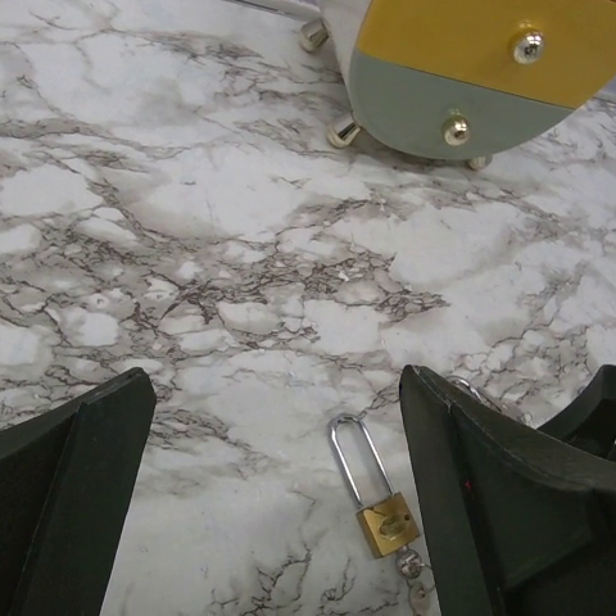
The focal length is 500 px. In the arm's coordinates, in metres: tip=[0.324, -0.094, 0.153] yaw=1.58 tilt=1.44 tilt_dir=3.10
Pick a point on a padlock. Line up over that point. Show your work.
Padlock: at (388, 522)
Where the gripper would land: (186, 483)
Offset right in the picture ~ 0.111 m
Offset up in the picture ~ -0.016 m
Picture right, in the arm's axes = (cos(yaw), sin(yaw)) = (cos(1.58), sin(1.58)) = (-0.009, 1.000)
Picture up, in the arm's axes = (-sin(yaw), cos(yaw)) = (-1.000, -0.009)
Move = offset right * picture right + offset up * picture up = 0.111 * (-0.009, 1.000) + (-0.016) * (-1.000, -0.009) = (0.015, 0.111) m
Goal = tip + move = (0.324, -0.094) + (0.015, 0.111) = (0.339, 0.017) m
Distance to move = sqrt(0.015**2 + 0.111**2) = 0.112 m
Lined up before moving (within 0.02 m)? 0.112 >= 0.02, so no
